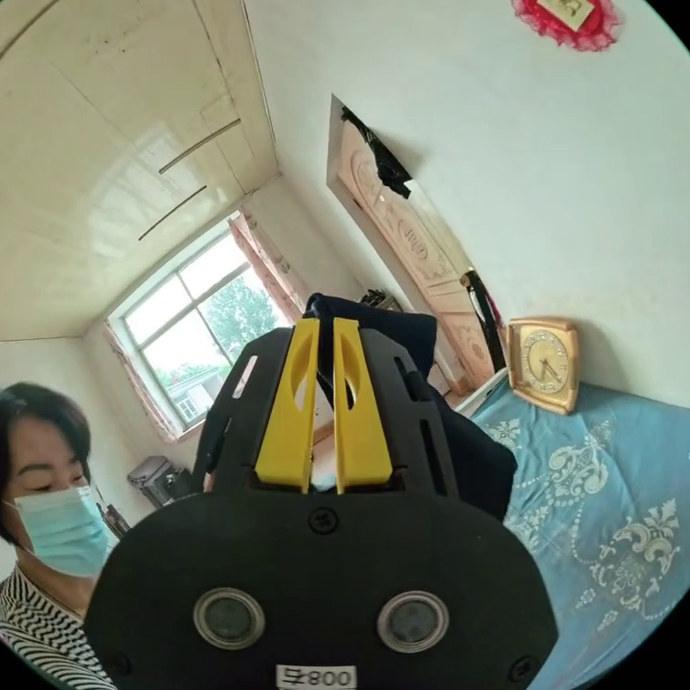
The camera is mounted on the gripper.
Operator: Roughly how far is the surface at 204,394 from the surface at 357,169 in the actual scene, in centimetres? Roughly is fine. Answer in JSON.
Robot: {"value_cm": 349}
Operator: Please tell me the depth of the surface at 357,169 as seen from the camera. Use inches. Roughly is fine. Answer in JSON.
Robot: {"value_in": 59}
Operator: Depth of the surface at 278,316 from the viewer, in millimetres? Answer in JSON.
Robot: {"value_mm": 3194}
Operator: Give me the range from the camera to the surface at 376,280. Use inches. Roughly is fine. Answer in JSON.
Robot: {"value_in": 95}
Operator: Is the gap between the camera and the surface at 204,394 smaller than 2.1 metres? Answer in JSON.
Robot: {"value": false}
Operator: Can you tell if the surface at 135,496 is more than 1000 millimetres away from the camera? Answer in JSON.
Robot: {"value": true}
